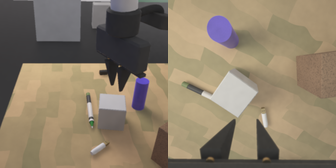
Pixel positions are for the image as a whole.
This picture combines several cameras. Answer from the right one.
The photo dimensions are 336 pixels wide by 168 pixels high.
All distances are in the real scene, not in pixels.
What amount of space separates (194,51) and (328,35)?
0.859ft

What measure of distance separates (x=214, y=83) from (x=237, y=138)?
13.9 cm

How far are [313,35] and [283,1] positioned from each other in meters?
0.083

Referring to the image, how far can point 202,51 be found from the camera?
0.697ft

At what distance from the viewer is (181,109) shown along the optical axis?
239 millimetres

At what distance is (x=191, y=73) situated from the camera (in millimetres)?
222

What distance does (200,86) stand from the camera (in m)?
0.227

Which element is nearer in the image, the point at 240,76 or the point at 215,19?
the point at 215,19

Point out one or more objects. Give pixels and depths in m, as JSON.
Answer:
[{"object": "block", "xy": [235, 92], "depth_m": 0.172}, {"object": "cylinder", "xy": [222, 32], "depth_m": 0.134}, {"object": "pen", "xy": [196, 89], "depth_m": 0.219}, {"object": "plug", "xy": [264, 117], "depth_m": 0.232}, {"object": "box", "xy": [317, 74], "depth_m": 0.149}]

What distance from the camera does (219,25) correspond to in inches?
5.23

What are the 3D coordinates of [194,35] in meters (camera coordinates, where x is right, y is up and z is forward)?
(-0.109, 0.092, 0.206)

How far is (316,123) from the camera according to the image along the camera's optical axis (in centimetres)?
24.7

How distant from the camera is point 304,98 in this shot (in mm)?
234

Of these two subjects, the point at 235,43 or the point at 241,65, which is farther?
the point at 241,65

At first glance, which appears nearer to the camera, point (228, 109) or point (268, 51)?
point (228, 109)

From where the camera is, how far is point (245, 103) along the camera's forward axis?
0.176 metres

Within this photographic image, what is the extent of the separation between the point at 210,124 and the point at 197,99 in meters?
0.065

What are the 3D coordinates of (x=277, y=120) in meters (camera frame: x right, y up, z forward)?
(0.058, -0.082, 0.245)
